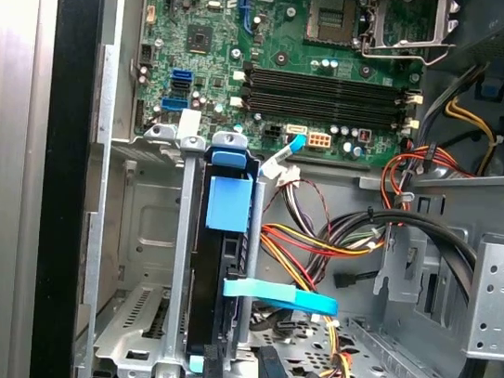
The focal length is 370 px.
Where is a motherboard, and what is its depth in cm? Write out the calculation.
Pixel: (269, 65)
Edges: (139, 53), (417, 88)
Span in the image = √((417 − 139)² + (88 − 53)²) = 280 px
True span ≈ 24.1 cm
Depth = focal length × true span / span in the image = 370 × 24.1 / 280 = 31.8 cm
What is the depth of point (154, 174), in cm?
33.1
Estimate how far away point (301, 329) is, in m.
0.322
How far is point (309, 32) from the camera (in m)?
0.311
